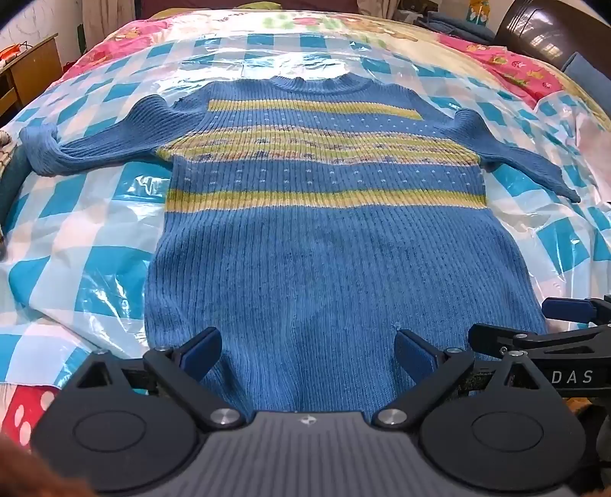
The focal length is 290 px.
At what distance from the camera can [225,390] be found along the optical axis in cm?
14.6

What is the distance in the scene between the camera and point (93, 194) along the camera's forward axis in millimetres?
214

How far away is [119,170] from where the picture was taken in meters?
0.23

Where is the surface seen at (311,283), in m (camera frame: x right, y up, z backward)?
(0.002, -0.013, -0.189)

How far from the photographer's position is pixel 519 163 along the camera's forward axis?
0.30 m

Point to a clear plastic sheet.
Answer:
[95,237]

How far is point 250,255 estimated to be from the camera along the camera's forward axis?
0.20m

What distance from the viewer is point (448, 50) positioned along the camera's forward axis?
707mm

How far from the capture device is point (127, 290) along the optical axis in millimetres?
166

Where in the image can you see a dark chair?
(550, 30)

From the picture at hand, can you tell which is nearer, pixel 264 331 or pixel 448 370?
pixel 448 370

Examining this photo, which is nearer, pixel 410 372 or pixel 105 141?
pixel 410 372

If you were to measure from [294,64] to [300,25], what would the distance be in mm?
409

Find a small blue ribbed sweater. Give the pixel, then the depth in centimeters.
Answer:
(316, 244), 20.7 centimeters

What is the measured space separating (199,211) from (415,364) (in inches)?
7.70

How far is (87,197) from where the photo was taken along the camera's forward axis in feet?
0.69

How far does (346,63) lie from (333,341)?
0.49m

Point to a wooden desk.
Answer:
[27,72]

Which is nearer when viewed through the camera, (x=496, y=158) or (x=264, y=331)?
(x=264, y=331)

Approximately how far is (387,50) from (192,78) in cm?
46.6

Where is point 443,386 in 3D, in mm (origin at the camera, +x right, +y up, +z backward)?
(39, -35, -70)
